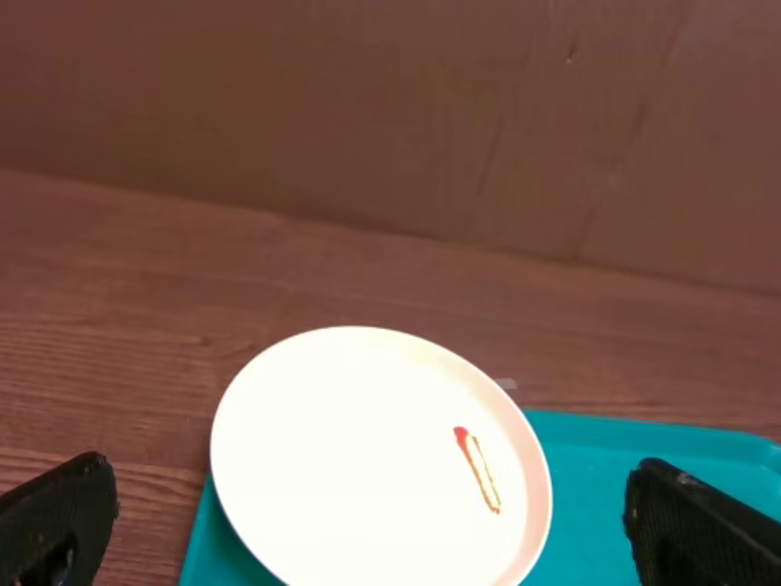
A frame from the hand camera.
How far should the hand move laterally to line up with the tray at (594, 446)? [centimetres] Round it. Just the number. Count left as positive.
-15

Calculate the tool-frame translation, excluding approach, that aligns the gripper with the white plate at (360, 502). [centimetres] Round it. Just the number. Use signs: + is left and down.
1, 15

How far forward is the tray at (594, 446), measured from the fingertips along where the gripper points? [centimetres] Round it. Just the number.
21

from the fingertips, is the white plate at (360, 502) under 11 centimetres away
Nope.

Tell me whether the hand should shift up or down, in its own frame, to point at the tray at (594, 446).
down

